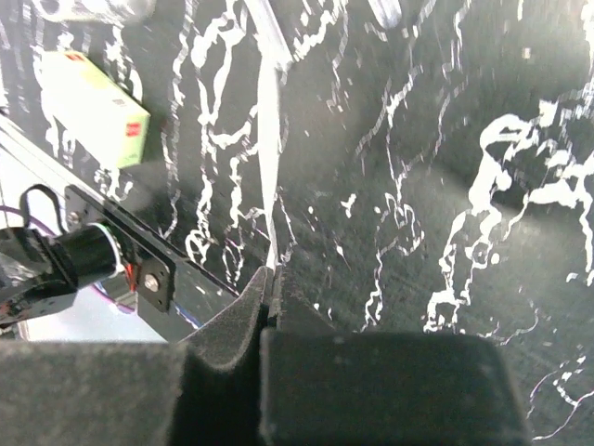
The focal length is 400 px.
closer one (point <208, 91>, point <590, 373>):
point <590, 373>
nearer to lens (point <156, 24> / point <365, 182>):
point <365, 182>
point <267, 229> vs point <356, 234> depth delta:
1.8in
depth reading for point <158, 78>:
13.1in
